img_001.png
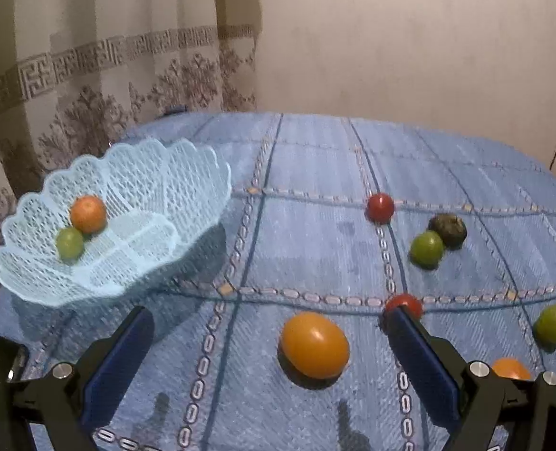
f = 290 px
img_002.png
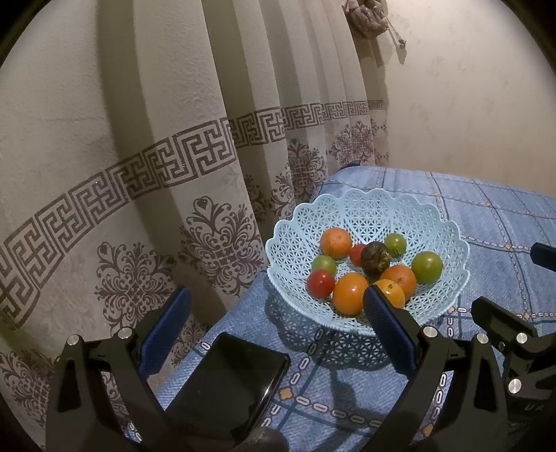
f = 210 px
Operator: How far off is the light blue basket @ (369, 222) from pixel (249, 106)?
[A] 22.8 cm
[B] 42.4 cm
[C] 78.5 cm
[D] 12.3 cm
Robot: A
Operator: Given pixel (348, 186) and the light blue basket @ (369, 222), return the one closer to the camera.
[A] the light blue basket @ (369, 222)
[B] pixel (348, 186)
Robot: A
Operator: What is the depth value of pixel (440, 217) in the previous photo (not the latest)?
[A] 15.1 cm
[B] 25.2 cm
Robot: B
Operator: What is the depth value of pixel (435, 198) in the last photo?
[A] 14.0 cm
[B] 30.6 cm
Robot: B
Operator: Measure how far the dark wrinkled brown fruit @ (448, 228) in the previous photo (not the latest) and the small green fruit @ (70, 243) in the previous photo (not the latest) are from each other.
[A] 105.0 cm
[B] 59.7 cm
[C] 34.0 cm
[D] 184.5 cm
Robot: C
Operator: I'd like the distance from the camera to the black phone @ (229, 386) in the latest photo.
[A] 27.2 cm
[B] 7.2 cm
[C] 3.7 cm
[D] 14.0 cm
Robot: D
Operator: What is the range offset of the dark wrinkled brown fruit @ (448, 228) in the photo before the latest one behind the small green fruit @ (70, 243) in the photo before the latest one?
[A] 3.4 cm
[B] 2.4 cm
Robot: A
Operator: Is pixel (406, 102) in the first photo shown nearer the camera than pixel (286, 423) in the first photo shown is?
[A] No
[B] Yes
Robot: A
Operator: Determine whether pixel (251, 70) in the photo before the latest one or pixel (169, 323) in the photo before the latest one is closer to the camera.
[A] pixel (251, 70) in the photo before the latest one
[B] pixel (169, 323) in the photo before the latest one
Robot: B
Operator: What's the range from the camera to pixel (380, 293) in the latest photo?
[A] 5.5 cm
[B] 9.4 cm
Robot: B
